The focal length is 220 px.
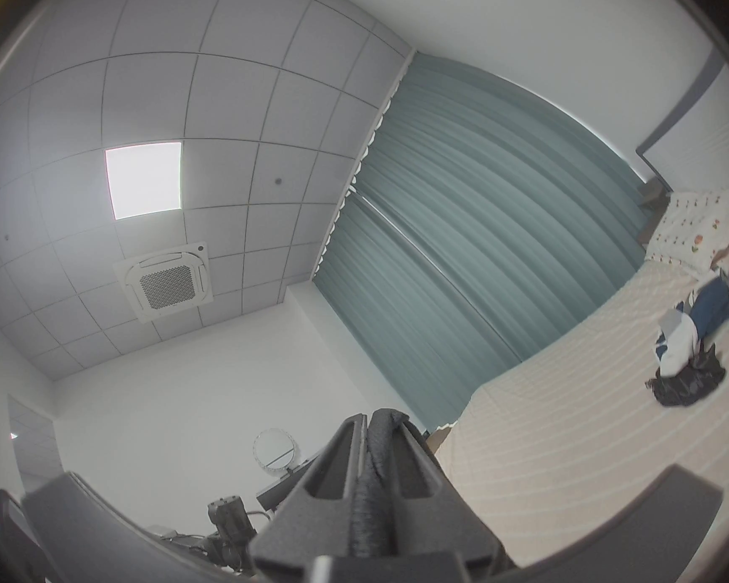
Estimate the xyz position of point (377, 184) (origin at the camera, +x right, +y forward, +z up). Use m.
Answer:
(0.139, 2.253, 1.169)

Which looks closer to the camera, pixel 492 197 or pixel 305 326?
pixel 492 197

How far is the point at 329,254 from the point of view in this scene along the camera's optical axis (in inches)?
121.60

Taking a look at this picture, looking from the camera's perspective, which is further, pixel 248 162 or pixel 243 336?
pixel 243 336

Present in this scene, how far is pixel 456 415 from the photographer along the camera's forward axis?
7.179 feet

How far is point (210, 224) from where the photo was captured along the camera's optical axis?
1.756m

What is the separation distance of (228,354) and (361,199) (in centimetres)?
260.2

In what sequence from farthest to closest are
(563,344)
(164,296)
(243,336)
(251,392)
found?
1. (243,336)
2. (251,392)
3. (164,296)
4. (563,344)

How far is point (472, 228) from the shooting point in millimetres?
1706

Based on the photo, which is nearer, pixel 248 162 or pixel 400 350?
pixel 248 162

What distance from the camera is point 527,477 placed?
0.463 m

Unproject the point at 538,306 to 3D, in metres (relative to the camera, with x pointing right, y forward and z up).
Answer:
(1.388, 1.456, -0.103)

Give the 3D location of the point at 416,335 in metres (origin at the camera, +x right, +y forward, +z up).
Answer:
(0.579, 2.381, -0.488)

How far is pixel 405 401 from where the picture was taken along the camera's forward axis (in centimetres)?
271.3

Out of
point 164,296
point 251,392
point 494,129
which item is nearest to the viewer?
point 494,129

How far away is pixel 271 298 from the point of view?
3.227 m

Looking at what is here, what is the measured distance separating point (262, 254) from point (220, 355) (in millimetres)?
1457

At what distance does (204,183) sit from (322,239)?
1.720 m

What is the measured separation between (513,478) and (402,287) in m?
1.980

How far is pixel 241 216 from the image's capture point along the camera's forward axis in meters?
1.937

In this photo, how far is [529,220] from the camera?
1.376 m

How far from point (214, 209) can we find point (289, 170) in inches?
31.45

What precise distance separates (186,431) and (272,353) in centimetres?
149.3
